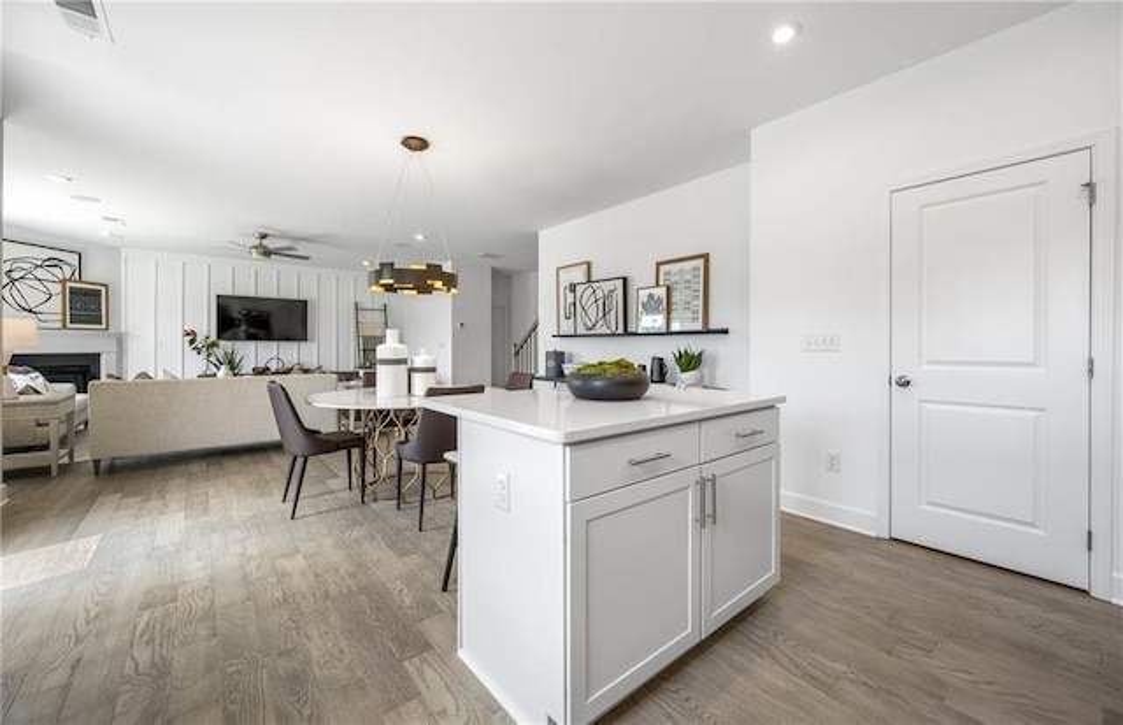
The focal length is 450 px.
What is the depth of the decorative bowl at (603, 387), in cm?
166.8
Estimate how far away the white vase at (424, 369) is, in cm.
329.7
